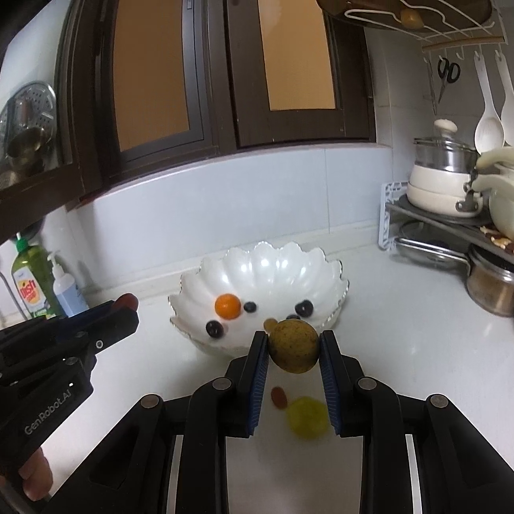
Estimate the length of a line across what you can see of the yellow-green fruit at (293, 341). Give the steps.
Actual size ≈ 2.7 cm
Opposite edges: (293, 319), (293, 373)
Size in pixels = 373 - 319 = 54 px
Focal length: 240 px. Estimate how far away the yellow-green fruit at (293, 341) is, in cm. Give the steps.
Distance from the camera = focal length · actual size / size in pixels = 240 · 2.7 / 54 = 12.0 cm
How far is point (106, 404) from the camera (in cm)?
24.3
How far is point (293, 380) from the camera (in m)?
0.29
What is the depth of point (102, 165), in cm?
43.9
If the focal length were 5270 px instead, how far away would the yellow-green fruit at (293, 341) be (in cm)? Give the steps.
Distance from the camera = focal length · actual size / size in pixels = 5270 · 2.7 / 54 = 263.5 cm
